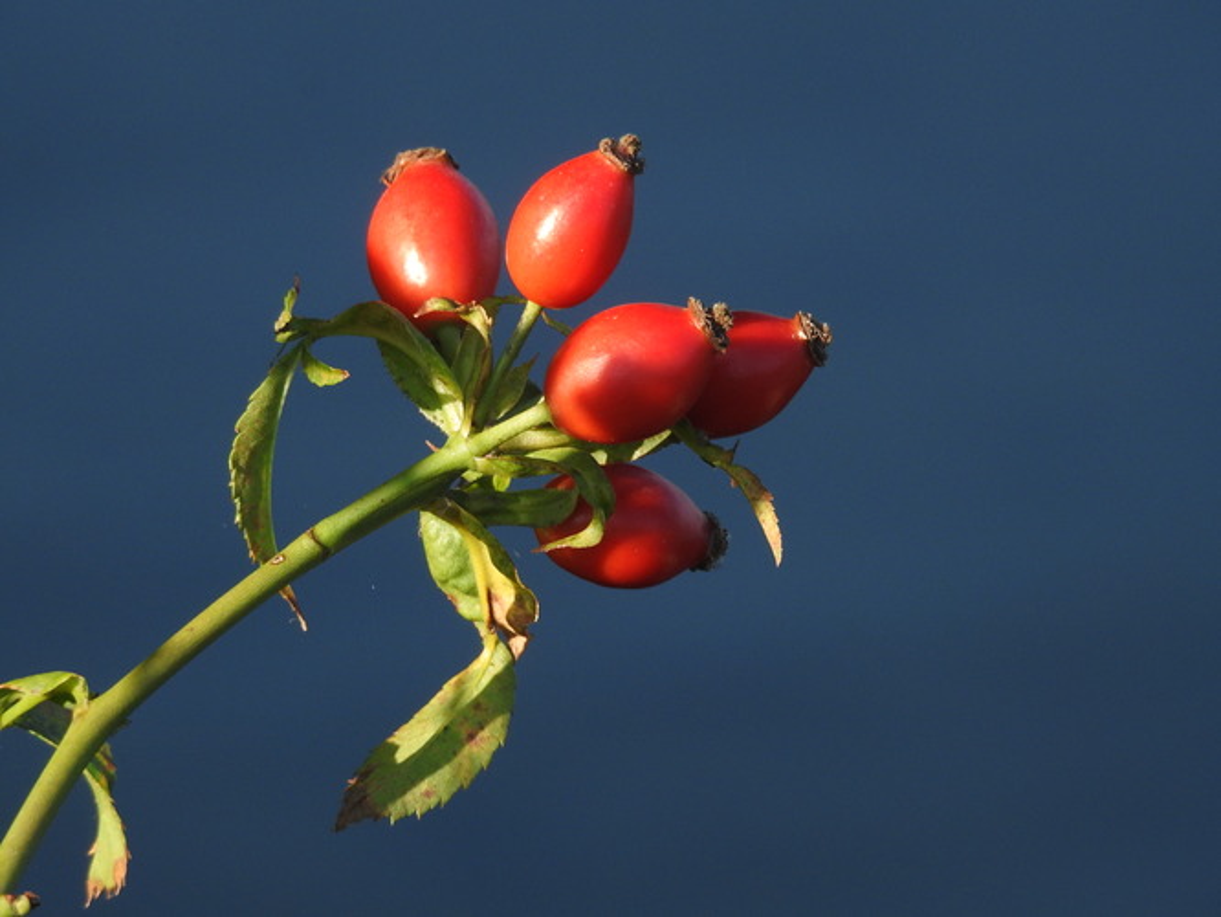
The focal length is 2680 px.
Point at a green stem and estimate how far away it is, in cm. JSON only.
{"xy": [506, 358], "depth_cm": 28.0}
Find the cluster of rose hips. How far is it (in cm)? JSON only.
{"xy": [605, 347], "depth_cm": 26.6}
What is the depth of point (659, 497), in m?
0.290
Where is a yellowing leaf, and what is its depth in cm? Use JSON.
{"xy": [437, 743], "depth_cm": 28.2}
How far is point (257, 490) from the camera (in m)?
0.277
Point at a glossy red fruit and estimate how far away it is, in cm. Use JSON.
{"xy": [638, 532], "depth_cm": 28.8}
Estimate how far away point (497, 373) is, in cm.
28.0
